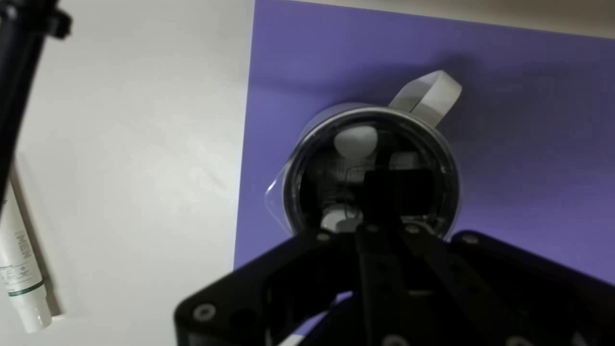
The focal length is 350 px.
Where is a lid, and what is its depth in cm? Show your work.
Pixel: (346, 158)
Edge pixels: (283, 168), (458, 173)
Apparent span = √((458 - 283)² + (173 - 168)²) = 175 px
True span ≈ 8.3 cm
Depth = focal length · true span / apparent span = 350 · 8.3 / 175 = 16.6 cm
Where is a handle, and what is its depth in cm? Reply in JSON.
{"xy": [438, 99], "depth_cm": 17.3}
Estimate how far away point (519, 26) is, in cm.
24.4
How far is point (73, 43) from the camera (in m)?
0.252
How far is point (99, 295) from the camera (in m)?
0.299
